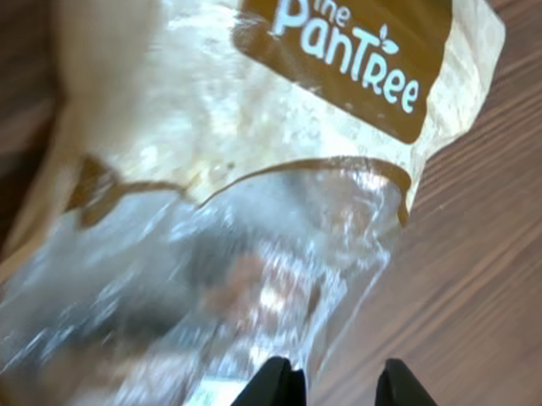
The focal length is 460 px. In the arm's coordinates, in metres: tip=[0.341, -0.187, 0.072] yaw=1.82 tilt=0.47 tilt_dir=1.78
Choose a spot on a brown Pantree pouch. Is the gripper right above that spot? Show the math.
Brown Pantree pouch: pixel (275, 81)
Where the gripper would land: (243, 255)
Gap right in the image ≈ 0.009 m
Gap up in the image ≈ 0.052 m
Image right, in the arm's axes = (cos(yaw), sin(yaw)) = (cos(1.82), sin(1.82)) = (-0.247, 0.969)
Image up, in the arm's axes = (-sin(yaw), cos(yaw)) = (-0.969, -0.247)
Move = gap right × image right + gap up × image up = 0.009 × (-0.247, 0.969) + 0.052 × (-0.969, -0.247) = (-0.053, -0.004) m
Target = tip + move = (0.341, -0.187) + (-0.053, -0.004) = (0.288, -0.191) m
Distance to move = √((-0.053)² + (-0.004)²) = 0.053 m
Lined up (within 0.02 m)? 0.053 ≥ 0.02, so no
